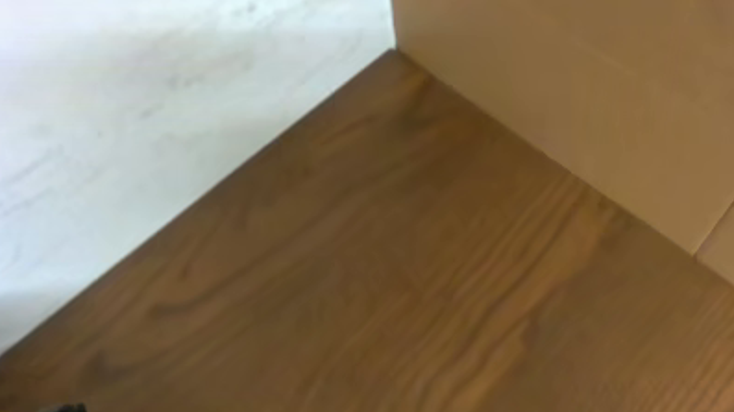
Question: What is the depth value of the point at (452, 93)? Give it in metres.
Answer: 0.687 meters

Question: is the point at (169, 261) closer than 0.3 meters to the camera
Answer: no

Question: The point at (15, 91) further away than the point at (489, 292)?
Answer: no

